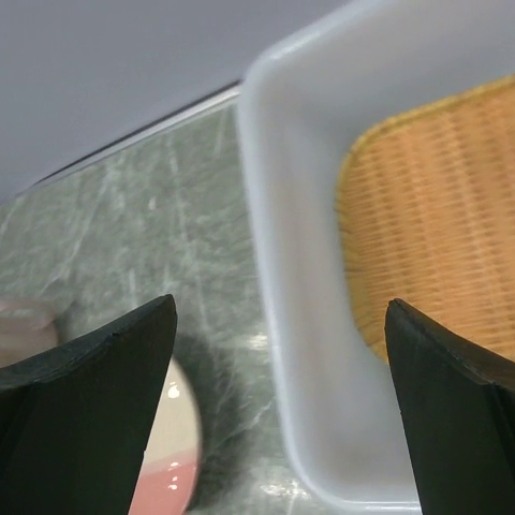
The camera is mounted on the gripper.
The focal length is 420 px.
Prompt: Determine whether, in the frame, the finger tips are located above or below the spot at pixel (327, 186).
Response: The finger tips appear below the spot at pixel (327, 186) in the frame.

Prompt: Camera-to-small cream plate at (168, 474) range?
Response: It's roughly 398 mm from the lens.

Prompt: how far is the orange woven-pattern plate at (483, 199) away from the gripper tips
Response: roughly 214 mm

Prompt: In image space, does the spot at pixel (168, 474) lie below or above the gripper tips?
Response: In the image, the spot at pixel (168, 474) is below the gripper tips.

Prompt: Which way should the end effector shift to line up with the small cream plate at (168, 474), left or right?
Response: Left for the small cream plate at (168, 474).

